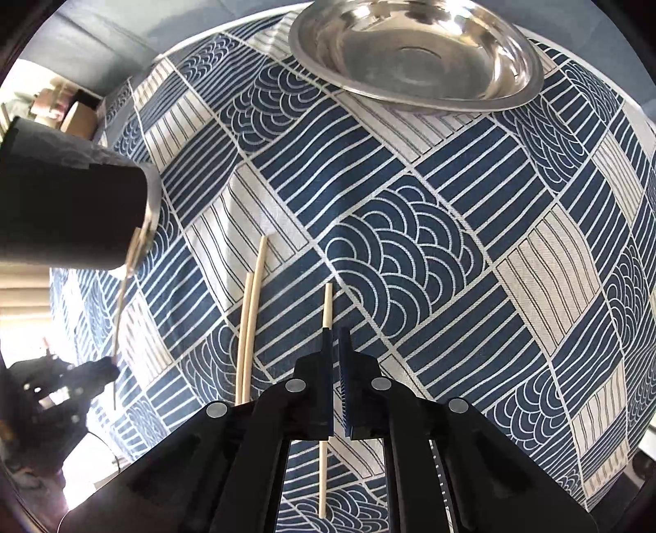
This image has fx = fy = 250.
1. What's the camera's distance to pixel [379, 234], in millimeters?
Depth: 136 millimeters.
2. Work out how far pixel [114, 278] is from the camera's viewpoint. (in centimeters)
Estimated at 19.2 centimeters.
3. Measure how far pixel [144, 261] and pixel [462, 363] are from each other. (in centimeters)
About 25.1 centimeters apart.
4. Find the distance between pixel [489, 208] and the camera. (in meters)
Estimated at 0.121 meters.
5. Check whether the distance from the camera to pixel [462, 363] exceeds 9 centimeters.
yes
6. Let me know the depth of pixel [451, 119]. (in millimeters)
It's roughly 127 millimeters from the lens.
